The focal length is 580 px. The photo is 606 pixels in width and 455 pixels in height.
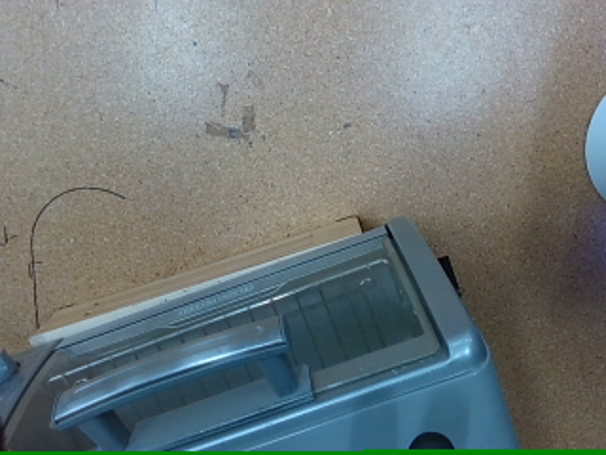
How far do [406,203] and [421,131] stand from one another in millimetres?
67

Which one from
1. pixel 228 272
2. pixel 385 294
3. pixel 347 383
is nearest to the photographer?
pixel 347 383

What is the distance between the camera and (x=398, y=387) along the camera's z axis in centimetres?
31.3

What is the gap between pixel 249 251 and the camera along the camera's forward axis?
0.55 meters

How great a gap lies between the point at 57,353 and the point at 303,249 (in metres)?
0.22

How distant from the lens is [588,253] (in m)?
0.55

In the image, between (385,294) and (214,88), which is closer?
(385,294)

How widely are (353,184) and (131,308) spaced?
8.75 inches

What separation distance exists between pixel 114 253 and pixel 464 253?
0.33 metres

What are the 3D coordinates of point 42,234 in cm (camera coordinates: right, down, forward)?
(-25.2, 0.7, 54.4)

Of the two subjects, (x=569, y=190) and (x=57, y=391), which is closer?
(x=57, y=391)

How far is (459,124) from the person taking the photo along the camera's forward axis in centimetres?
52.2

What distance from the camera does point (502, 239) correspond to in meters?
0.55

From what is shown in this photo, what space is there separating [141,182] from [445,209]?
283 mm

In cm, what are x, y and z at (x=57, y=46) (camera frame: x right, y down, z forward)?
(-22.1, -15.6, 50.6)

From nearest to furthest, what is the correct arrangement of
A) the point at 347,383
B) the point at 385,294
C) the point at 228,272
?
the point at 347,383
the point at 385,294
the point at 228,272

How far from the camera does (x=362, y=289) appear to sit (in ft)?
1.40

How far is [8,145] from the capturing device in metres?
0.53

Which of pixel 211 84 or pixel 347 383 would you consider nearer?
pixel 347 383

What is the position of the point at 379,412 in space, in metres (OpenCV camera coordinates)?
(0.036, 0.101, 0.315)

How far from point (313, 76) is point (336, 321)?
216mm

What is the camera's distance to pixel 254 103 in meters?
0.52

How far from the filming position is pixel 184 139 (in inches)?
20.63
